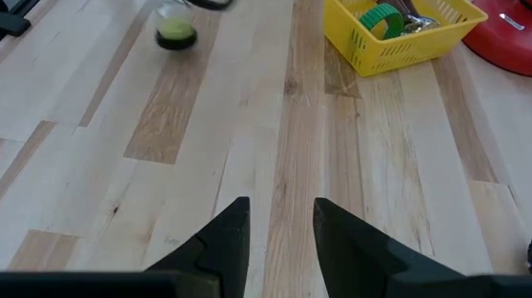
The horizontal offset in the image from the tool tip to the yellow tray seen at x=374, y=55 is 11 centimetres right.
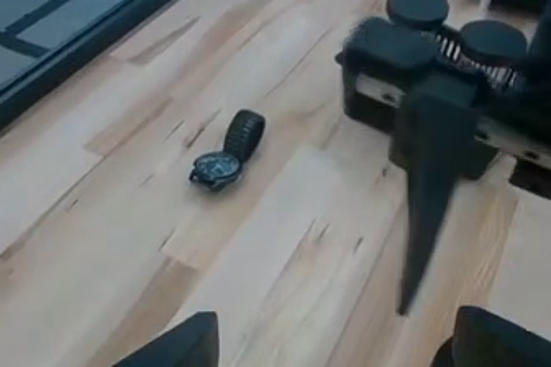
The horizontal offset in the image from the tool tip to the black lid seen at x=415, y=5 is 8 centimetres right.
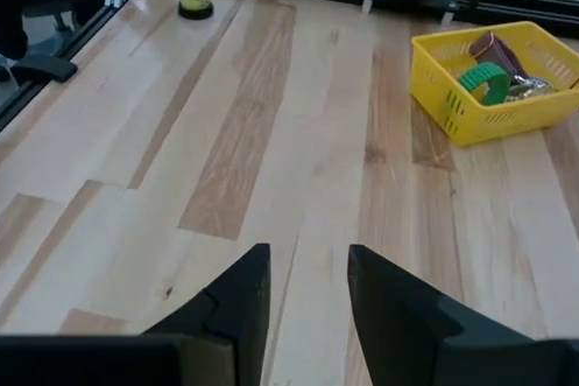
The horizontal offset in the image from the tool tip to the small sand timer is 11 centimetres left.
